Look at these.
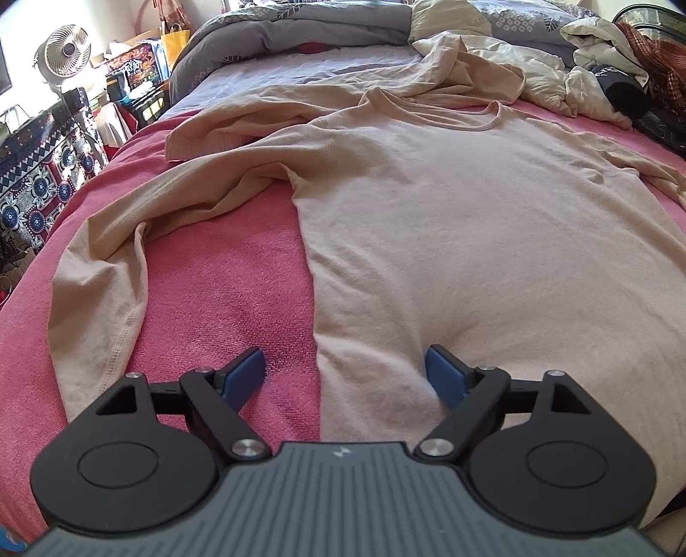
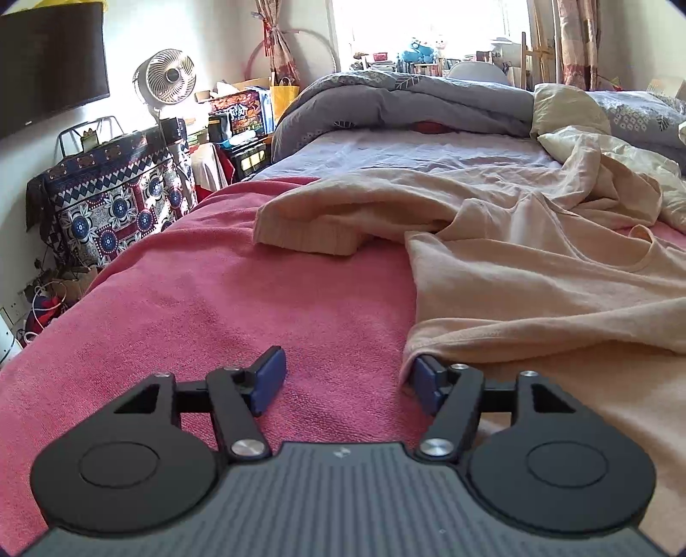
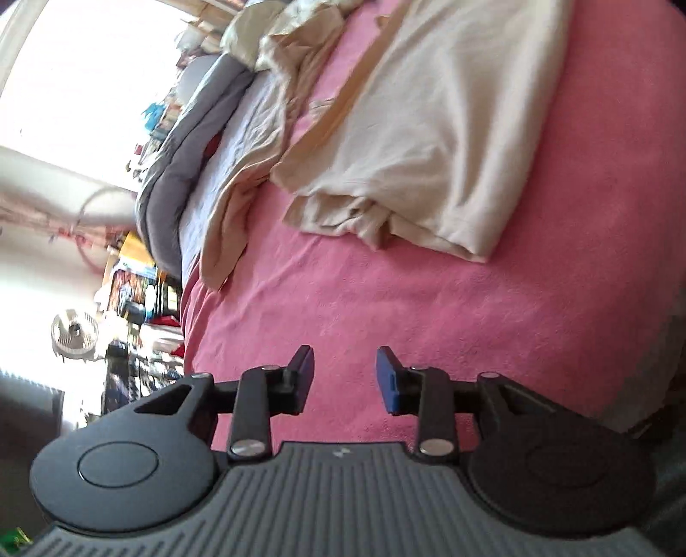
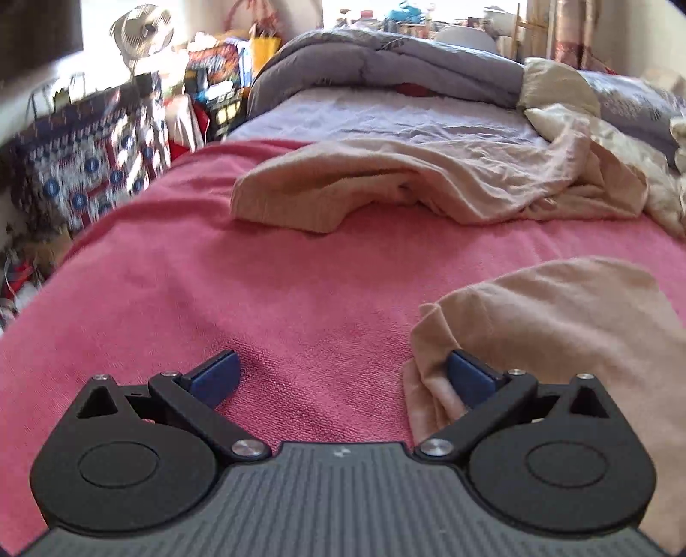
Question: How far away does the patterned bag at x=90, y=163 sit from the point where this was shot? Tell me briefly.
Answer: About 83.2 cm.

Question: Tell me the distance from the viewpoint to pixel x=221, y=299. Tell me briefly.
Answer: It's 18.4 cm away.

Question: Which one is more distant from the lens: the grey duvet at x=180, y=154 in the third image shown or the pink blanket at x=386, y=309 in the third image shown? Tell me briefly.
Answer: The grey duvet is farther.

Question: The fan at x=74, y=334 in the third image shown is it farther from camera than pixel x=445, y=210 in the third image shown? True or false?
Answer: true

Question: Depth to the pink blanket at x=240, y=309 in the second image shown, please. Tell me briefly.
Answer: The camera is 20.2 cm from the pink blanket at x=240, y=309 in the second image shown.

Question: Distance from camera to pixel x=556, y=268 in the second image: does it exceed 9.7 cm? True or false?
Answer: true

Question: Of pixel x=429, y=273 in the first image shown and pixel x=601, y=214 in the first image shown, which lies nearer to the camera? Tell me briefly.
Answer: That would be pixel x=429, y=273 in the first image shown.

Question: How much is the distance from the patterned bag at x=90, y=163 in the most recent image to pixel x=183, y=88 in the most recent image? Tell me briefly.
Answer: They're about 68.9 cm apart.

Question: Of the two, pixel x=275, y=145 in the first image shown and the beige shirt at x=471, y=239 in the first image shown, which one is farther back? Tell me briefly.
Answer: Pixel x=275, y=145 in the first image shown is more distant.

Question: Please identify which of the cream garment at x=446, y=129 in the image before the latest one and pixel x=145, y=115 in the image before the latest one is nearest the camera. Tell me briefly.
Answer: Closer: the cream garment at x=446, y=129 in the image before the latest one

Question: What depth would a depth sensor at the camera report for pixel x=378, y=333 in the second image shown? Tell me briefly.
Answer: 17.8 cm, roughly.

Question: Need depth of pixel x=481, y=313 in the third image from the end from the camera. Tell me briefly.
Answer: 16.0 cm.

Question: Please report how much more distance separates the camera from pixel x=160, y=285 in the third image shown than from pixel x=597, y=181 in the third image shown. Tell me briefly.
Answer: Roughly 169.1 cm farther from the camera.

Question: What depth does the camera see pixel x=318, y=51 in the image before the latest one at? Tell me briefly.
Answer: Roughly 48.2 cm from the viewpoint.

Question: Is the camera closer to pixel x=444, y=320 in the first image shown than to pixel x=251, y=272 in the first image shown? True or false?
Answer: true

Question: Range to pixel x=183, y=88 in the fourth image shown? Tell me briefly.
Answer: Roughly 124.7 cm from the viewpoint.

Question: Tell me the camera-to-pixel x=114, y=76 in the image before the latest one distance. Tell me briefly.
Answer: Estimated at 194.3 cm.

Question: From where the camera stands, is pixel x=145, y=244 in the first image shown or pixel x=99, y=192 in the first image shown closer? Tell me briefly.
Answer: Pixel x=145, y=244 in the first image shown is closer.

